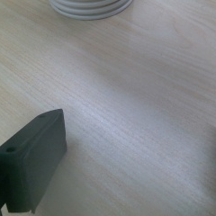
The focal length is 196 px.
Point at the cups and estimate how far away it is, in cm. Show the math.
Location: (89, 9)
Edge pixels: (55, 10), (123, 10)
Span in pixels = 123 − 55 = 68 px
Physical span ≈ 5.3 cm
Depth = focal length × physical span / span in pixels = 196 × 5.3 / 68 = 15.3 cm
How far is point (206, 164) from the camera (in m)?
0.10
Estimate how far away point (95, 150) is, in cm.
10.0
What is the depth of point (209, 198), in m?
0.09
